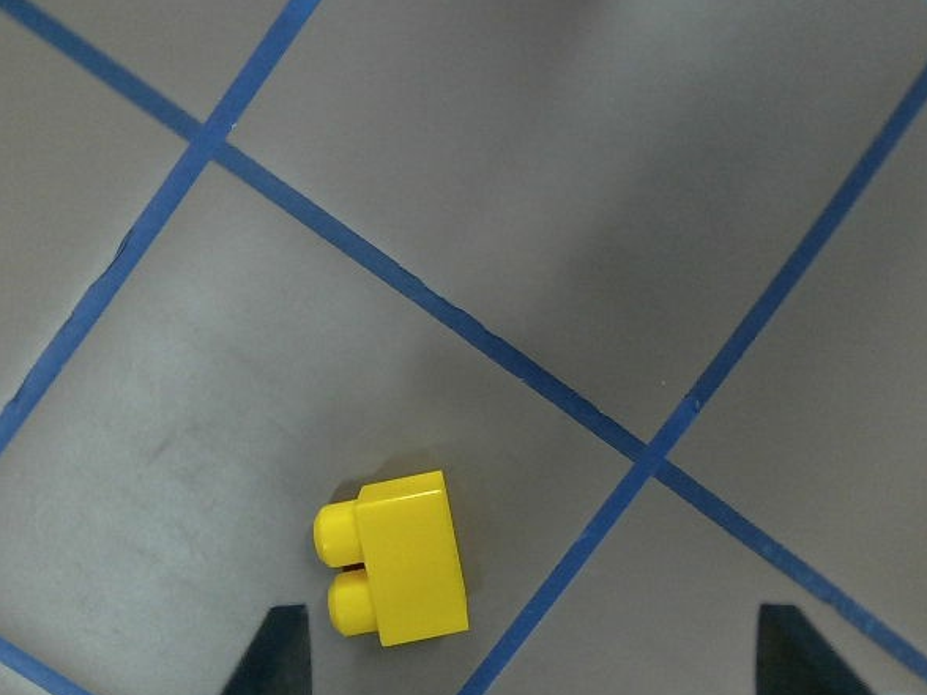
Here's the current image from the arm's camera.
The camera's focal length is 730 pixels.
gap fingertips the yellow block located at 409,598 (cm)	15.6
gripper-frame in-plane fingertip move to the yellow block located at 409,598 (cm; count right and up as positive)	-4.4, -6.0
